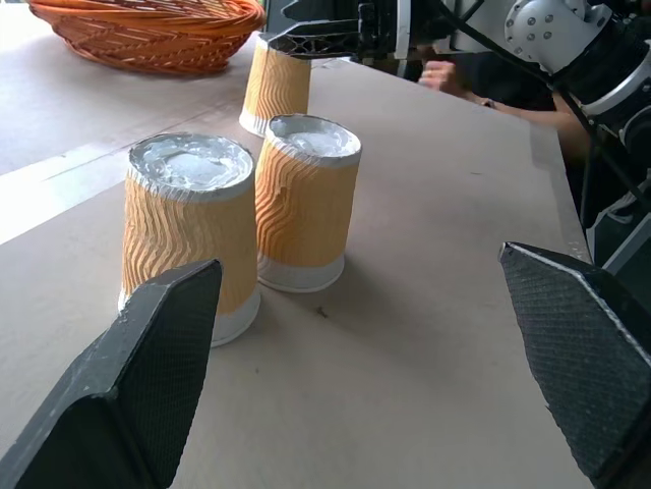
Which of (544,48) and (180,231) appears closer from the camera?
(180,231)

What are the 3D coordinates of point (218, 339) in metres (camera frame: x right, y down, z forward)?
(-0.052, 0.045, 0.192)

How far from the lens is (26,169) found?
27.1 cm

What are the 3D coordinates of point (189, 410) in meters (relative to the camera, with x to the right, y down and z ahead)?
(-0.027, 0.033, 0.080)

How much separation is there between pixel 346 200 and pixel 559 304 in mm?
159

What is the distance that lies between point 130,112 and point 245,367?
0.971 ft

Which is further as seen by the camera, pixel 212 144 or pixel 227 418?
pixel 212 144

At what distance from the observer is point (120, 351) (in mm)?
62

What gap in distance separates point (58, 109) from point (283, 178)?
0.269 metres

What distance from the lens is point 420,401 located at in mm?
191

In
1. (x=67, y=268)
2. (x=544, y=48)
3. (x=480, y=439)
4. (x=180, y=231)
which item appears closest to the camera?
(x=180, y=231)

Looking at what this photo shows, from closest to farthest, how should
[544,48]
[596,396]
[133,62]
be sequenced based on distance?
[596,396]
[544,48]
[133,62]

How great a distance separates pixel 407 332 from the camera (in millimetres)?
225

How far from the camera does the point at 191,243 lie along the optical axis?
0.163 metres

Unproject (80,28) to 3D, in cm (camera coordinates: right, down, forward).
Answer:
(-24.6, -22.0, 39.7)

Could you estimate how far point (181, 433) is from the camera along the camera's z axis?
7.6 centimetres

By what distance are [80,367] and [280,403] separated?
125 millimetres

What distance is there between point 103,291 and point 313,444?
128 millimetres

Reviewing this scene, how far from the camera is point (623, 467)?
0.206 ft

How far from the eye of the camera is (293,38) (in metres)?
0.304

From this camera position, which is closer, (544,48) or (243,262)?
(243,262)

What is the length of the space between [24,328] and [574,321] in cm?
20.7

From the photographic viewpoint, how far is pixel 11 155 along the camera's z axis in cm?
28.1
